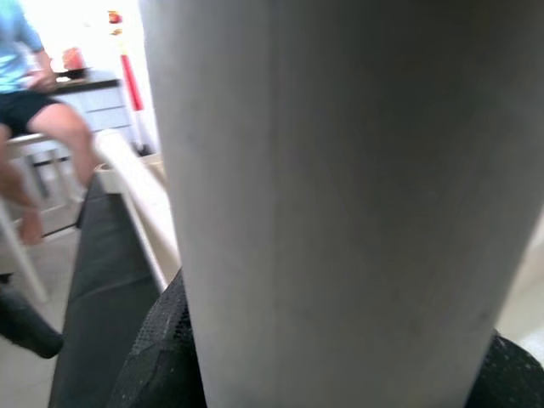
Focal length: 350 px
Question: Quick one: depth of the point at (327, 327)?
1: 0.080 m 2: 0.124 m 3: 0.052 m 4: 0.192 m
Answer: 3

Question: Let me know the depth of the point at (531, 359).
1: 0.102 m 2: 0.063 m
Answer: 2

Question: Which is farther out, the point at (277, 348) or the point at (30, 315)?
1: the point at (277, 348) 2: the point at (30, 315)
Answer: 2

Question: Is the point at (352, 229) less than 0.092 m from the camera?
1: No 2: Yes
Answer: 2

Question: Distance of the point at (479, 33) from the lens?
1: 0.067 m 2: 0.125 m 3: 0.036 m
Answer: 3

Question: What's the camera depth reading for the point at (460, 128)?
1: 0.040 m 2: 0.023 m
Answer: 1

